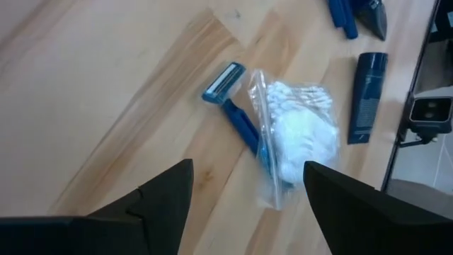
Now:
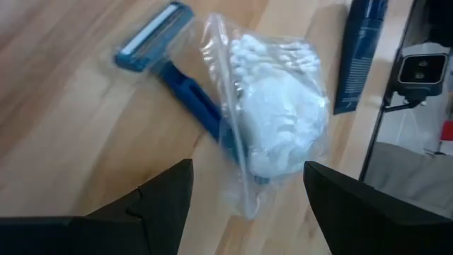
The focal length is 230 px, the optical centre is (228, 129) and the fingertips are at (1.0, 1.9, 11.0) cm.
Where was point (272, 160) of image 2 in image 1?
[295, 168]
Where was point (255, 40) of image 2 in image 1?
[283, 85]
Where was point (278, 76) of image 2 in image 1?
[299, 109]
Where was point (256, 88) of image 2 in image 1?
[284, 117]
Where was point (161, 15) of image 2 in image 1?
[227, 70]
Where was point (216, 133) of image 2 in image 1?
[255, 147]
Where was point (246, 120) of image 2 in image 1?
[277, 138]
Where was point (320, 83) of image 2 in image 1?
[332, 117]
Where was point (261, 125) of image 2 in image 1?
[287, 142]
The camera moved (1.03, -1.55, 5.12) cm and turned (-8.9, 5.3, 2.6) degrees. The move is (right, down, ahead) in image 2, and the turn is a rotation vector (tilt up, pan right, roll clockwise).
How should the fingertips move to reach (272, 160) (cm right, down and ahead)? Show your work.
Match in image 1: (295, 168)
Lens distortion: small
Corrected for the turn = (295, 168) rotated by (8.9, -5.3, -2.6) degrees = (273, 129)
Shift in y = 129 - 160 = -31 px
Pixels from centre = 129 - 129 = 0 px
Depth = (focal length × move down - pixels from centre × move ahead) / shift = (230 × (-1.55) - 0 × 5.12) / (-31) = (-356.5 - 0) / (-31) = -356.5 / (-31) = 11.5 cm
Right of the camera = (x - centre x) × depth / focal length = (272 - 228) × 11.5 / 230 = 2.2 cm
Down from the camera = (y - centre y) × depth / focal length = (160 - 129) × 11.5 / 230 = 1.6 cm
From the fingertips = (right, down, depth) - fingertips = (2.2, 1.6, 11.5) - (1.0, 1.9, 11.0) = (1.2, -0.3, 0.5) cm
Would the fingertips close on that exact spot? maybe
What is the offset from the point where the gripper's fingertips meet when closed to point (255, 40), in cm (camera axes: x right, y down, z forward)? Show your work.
Match in image 1: (283, 85)
Lens distortion: small
Corrected for the turn = (283, 85) rotated by (8.9, -5.3, -2.6) degrees = (260, 46)
Shift in y = 46 - 40 = 6 px, too small to triangulate
Depth ≈ 11.6 cm
Right of the camera = (x - centre x) × depth / focal length = (255 - 228) × 11.6 / 230 = 1.4 cm
Down from the camera = (y - centre y) × depth / focal length = (40 - 129) × 11.6 / 230 = -4.5 cm
From the fingertips = (right, down, depth) - fingertips = (1.4, -4.5, 11.6) - (1.0, 1.9, 11.0) = (0.4, -6.4, 0.6) cm
Would the fingertips close on that exact spot? no
